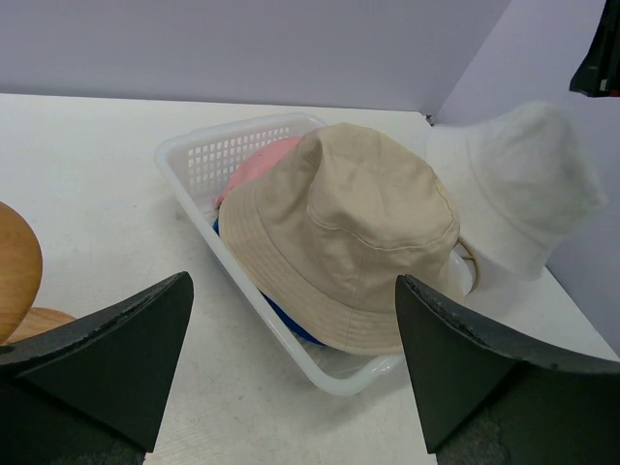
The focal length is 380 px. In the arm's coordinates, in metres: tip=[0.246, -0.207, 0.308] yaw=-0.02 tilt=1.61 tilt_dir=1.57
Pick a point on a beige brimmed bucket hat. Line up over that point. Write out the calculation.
Beige brimmed bucket hat: pixel (348, 228)
Spot straight below the gripper: (203, 447)
Offset right in the picture ≈ 0.063 m
Offset up in the picture ≈ 0.117 m
Picture right, in the arm's axes = (cos(yaw), sin(yaw)) = (cos(-0.02), sin(-0.02)) = (1.000, -0.020)
Picture up, in the arm's axes = (-sin(yaw), cos(yaw)) = (0.020, 1.000)
Move = offset right × picture right + offset up × picture up = 0.063 × (1.000, -0.020) + 0.117 × (0.020, 1.000) = (0.065, 0.116) m
Goal = tip + move = (0.246, -0.207) + (0.065, 0.116) = (0.311, -0.091) m
Distance to move = √(0.065² + 0.116²) = 0.133 m
Lined up before the move (within 0.02 m)? 0.133 ≥ 0.02, so no
